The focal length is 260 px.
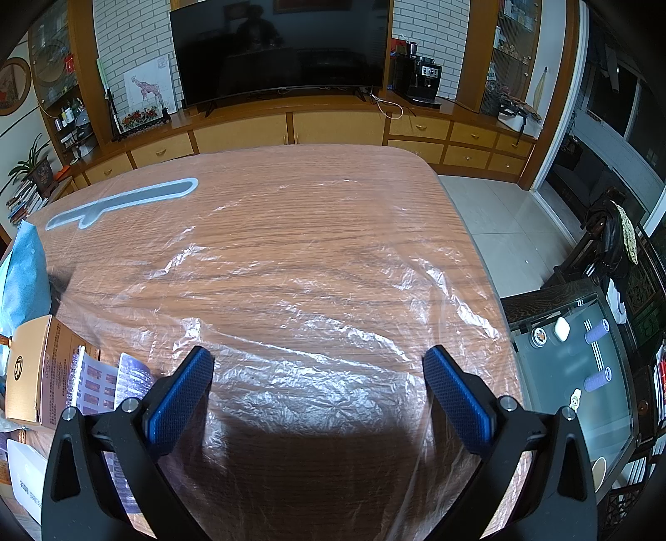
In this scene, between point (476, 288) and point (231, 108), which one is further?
point (231, 108)

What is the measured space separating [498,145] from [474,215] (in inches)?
29.50

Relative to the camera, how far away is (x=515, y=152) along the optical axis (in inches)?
56.46

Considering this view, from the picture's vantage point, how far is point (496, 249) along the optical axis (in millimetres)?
1194

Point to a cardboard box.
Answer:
(33, 371)

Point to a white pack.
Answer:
(25, 479)

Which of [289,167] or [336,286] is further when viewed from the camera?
[289,167]

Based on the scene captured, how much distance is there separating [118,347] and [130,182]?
20.8 cm

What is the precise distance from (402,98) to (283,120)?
815 millimetres

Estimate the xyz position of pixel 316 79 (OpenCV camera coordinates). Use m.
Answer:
(-0.030, -1.209, 1.178)

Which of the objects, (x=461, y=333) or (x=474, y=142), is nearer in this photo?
(x=461, y=333)

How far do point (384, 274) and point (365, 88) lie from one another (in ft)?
5.57

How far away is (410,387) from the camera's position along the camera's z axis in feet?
0.34

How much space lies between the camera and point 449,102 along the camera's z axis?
1470 millimetres

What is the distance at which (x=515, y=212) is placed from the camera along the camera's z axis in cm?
142.0

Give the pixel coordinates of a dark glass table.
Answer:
(583, 366)

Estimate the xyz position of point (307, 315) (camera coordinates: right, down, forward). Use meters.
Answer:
(-0.007, 0.017, 0.126)

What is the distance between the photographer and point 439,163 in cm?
155.0

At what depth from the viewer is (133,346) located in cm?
11.3

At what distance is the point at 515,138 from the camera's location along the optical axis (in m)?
1.33

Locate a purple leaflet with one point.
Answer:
[104, 383]
